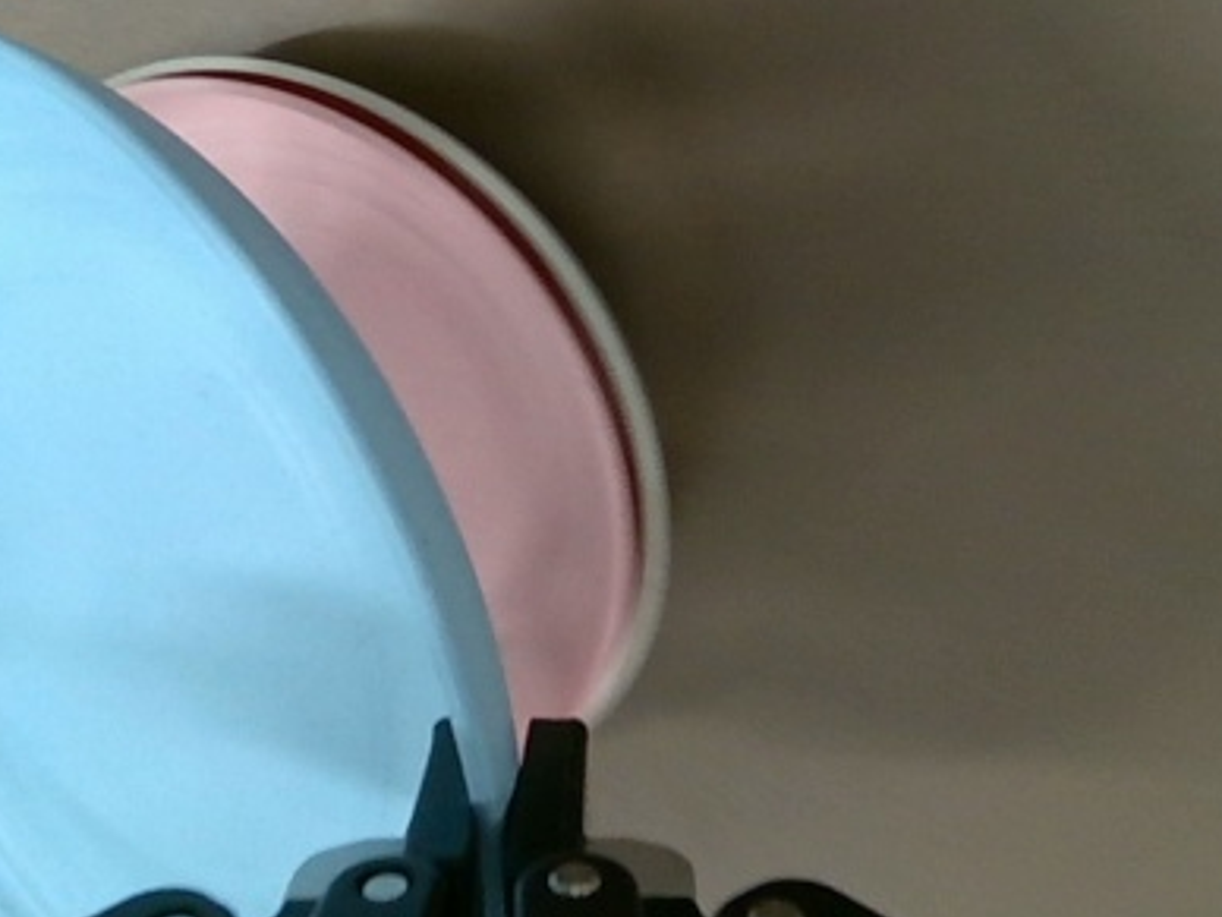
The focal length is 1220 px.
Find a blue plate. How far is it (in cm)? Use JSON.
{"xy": [102, 612], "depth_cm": 21.4}
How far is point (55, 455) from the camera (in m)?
0.204
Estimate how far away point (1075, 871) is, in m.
0.288
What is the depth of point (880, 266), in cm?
25.2
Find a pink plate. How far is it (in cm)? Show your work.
Pixel: (496, 345)
Endpoints: (278, 64), (646, 649)
Apparent size = sqrt((646 - 278)^2 + (649 - 64)^2) = 691 px
Real size ≈ 15.5 cm
Distance from the camera = focal length * real size / apparent size = 1220 * 15.5 / 691 = 27.4 cm
